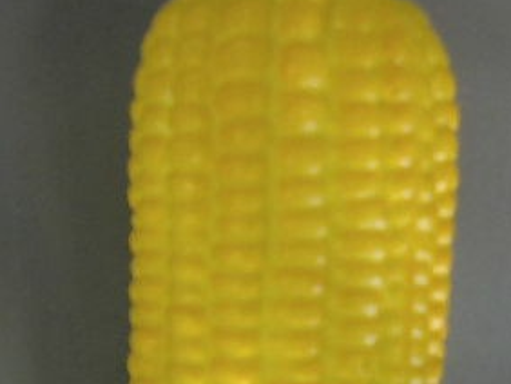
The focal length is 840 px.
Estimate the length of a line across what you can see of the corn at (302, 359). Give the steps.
Real size ≈ 4.5 cm
Opposite edges: (131, 355), (441, 364)
Size in pixels = √((441 − 131)² + (364 − 355)²) = 310 px
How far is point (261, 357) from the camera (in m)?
0.115
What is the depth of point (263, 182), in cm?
11.1
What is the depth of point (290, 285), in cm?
11.3
